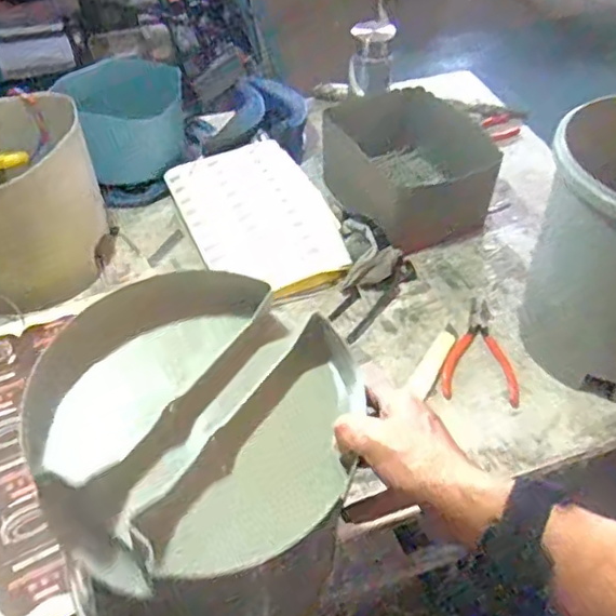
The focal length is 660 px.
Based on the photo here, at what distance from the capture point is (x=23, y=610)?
1.976 ft

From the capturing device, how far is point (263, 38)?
192.1cm

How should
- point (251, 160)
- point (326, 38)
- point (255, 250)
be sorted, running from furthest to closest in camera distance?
point (326, 38), point (251, 160), point (255, 250)

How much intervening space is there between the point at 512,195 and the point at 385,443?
76.7 cm

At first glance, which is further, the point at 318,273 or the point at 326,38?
the point at 326,38

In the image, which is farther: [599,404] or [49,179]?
[49,179]

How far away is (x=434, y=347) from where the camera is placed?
816 mm

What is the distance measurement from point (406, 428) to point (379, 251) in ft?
1.667

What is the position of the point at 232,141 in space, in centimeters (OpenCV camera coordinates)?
(-11.8, -26.5, 103.8)

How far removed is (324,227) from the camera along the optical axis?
0.936 metres

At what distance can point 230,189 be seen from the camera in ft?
3.198

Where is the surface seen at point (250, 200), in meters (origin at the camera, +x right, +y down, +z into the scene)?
(-0.084, -0.159, 0.971)

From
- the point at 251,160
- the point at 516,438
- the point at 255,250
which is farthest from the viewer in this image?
the point at 251,160

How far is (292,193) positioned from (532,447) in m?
0.490

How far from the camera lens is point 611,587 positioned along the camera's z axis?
1.017 feet

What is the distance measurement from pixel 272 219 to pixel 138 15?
5.284 ft

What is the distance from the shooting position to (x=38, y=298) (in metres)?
0.878

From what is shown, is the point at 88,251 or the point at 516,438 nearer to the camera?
the point at 516,438

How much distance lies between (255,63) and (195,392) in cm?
169.4

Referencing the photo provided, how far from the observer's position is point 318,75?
7.017ft

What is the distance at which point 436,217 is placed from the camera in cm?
92.4

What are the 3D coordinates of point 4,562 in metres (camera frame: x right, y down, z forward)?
(-0.274, 0.229, 0.625)

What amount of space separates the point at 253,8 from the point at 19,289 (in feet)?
4.273
